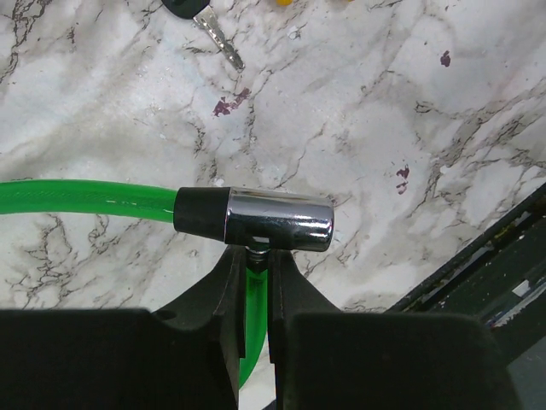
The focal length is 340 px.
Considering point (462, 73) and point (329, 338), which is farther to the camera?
point (462, 73)

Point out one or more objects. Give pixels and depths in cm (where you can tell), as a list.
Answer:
- lock (277, 221): 12.0 cm
- desk (409, 85): 22.2 cm
- green cable (85, 201)

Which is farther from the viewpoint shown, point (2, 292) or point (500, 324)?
point (500, 324)

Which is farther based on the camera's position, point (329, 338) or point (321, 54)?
point (321, 54)

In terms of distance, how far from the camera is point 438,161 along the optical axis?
245mm

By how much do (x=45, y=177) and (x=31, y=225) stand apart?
0.032 m

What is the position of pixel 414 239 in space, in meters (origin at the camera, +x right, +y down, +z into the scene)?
(0.109, 0.024, 0.263)

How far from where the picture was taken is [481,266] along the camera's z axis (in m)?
0.290

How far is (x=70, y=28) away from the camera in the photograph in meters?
0.174

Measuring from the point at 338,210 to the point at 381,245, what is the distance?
4.9cm

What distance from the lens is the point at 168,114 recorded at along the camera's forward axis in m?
0.197

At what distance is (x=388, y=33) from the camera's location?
0.208 meters

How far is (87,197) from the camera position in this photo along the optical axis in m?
0.116

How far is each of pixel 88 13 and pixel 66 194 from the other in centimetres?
11.6

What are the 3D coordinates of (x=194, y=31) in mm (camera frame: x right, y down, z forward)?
(-45, -100, 186)

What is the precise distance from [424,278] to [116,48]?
0.274 meters

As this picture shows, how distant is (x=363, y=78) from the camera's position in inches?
8.42

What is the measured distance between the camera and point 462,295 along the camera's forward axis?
0.296 metres
